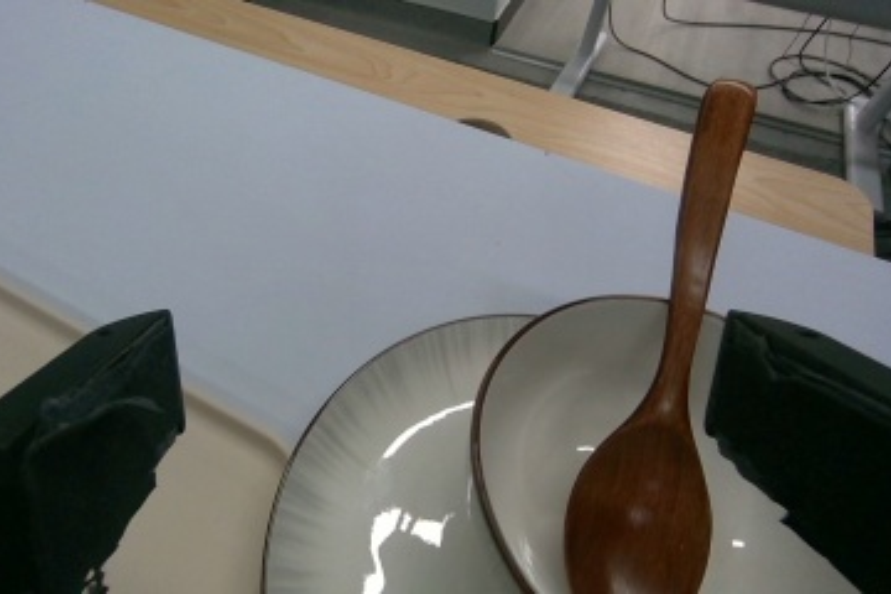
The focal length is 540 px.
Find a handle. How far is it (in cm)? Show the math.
Pixel: (728, 102)
Edge pixels: (661, 409), (732, 82)
Size in the image = sqrt((732 - 661)^2 + (409 - 82)^2) = 335 px
Actual size ≈ 11.1 cm
Depth = focal length * actual size / size in the image = 540 * 11.1 / 335 = 17.9 cm
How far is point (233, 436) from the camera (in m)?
0.215
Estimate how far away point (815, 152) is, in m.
1.258
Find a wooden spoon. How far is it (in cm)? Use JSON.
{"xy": [637, 525], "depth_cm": 15.1}
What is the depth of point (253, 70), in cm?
38.3
